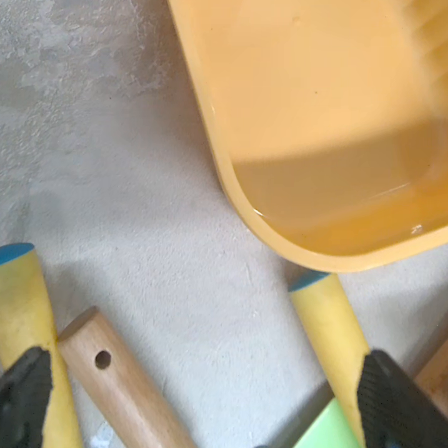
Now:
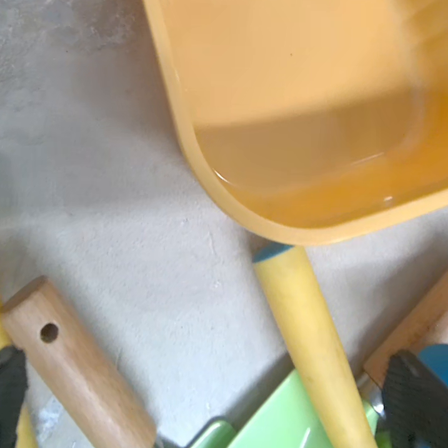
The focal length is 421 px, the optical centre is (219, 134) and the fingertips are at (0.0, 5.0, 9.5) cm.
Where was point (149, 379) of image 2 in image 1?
[193, 408]
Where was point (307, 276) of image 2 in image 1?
[342, 304]
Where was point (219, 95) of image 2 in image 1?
[252, 131]
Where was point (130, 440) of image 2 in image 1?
out of view
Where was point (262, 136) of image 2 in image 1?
[293, 169]
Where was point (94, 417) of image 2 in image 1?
[144, 442]
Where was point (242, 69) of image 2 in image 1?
[272, 107]
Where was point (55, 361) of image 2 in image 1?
[108, 387]
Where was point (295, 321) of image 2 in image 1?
[332, 348]
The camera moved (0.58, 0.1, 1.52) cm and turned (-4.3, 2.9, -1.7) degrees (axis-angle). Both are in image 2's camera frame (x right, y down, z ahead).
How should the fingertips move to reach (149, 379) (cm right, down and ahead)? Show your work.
Match in image 1: (193, 408)
Lens distortion: small
With the camera's turn undone = (193, 408) rotated by (4.3, -2.9, 1.7) degrees = (166, 365)
Disparity in x = 166 - 149 = 17 px
Pixels from centre = 166 - 219 = -53 px
Depth = (focal length · move right - pixels from centre · move ahead) / disparity = (421 · 0.58 - (-53) · 1.52) / 17 = (244.18 - (-80.56)) / 17 = 324.74 / 17 = 19.1 cm
Right of the camera ≈ -3.2 cm
Down from the camera ≈ 10.4 cm
Offset = (right, down, depth) - fingertips = (-3.2, 10.4, 19.1) - (0.0, 5.0, 9.5) = (-3.2, 5.4, 9.6) cm
If I closed now, would that point be between the fingertips? no
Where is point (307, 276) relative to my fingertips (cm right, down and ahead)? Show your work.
Match in image 1: (342, 304)
Lens distortion: small
With the camera's turn undone = (342, 304) rotated by (4.3, -2.9, 1.7) degrees = (312, 269)
Disparity in y = 269 - 276 = -7 px, too small to triangulate
Depth ≈ 18.4 cm
Right of the camera ≈ 3.9 cm
Down from the camera ≈ 5.8 cm
Offset = (right, down, depth) - fingertips = (3.9, 5.8, 18.4) - (0.0, 5.0, 9.5) = (3.9, 0.8, 8.9) cm
If I closed now, would that point be between the fingertips? no
